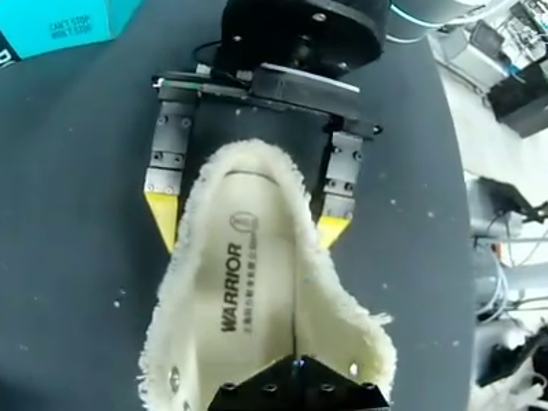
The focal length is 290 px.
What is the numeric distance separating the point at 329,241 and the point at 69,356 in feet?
0.632

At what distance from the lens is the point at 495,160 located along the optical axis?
5.030ft

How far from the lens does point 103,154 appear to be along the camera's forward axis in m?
0.186

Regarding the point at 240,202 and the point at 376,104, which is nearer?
the point at 240,202

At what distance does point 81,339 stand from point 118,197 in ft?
0.324

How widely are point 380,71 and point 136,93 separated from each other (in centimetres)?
25.2

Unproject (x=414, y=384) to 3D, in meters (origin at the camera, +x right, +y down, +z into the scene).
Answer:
(0.123, 0.153, 0.196)

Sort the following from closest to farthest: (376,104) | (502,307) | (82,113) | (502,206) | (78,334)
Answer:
(78,334) < (82,113) < (376,104) < (502,307) < (502,206)

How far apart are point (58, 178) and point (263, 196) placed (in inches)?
6.11

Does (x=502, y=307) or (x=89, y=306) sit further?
(x=502, y=307)

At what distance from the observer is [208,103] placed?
0.219 m

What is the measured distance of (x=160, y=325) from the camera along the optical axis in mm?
93

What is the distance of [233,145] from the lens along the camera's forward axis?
162 millimetres

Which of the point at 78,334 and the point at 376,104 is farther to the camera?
the point at 376,104

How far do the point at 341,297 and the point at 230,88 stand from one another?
125 mm

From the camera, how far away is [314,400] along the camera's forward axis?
7.0cm

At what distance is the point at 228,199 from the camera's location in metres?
0.172

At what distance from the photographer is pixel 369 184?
238mm

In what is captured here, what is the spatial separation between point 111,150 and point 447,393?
1.204 ft

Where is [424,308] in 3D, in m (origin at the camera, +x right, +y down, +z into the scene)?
(0.132, 0.088, 0.219)

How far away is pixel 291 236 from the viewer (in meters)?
0.174

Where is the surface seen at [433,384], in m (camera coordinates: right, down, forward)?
(0.148, 0.161, 0.201)

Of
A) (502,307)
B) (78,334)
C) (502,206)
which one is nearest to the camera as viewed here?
(78,334)
